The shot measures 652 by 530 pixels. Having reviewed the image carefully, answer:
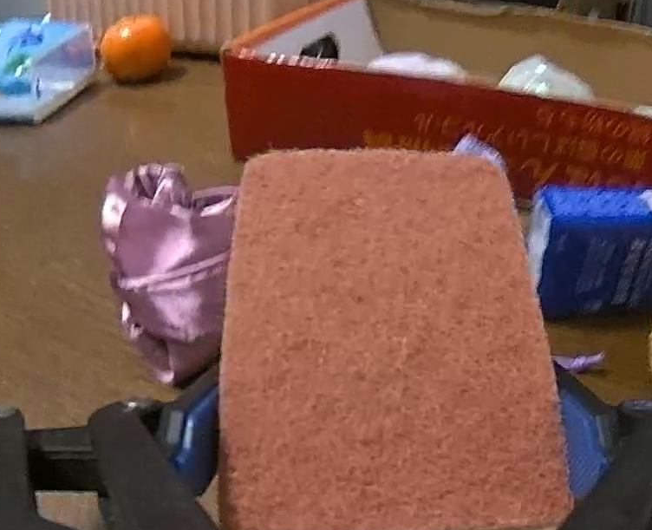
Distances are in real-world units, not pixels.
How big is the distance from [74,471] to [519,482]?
2.91 inches

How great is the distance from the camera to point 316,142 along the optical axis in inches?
14.10

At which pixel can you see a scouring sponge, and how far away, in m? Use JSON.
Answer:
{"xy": [390, 341], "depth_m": 0.121}

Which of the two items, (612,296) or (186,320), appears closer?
(186,320)

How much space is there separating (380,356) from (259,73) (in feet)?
0.860

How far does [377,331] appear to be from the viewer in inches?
4.83

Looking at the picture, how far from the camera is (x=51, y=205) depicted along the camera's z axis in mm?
351

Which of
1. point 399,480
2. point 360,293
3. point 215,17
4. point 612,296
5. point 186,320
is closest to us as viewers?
point 399,480

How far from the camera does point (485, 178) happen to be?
0.144 metres

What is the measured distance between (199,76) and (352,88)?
25.0 cm

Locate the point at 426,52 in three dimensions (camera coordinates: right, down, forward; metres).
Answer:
(0.084, -0.182, 0.528)

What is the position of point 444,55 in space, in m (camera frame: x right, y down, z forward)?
(0.099, -0.177, 0.523)

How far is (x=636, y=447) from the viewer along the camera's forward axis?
0.260 ft

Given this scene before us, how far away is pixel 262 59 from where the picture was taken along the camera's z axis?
1.119ft

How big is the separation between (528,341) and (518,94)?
0.209m

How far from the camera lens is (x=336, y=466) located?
0.109 metres

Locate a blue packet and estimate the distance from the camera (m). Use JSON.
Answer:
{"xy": [607, 254], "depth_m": 0.237}

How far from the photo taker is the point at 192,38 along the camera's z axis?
0.562 metres

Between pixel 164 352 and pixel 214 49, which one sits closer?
pixel 164 352
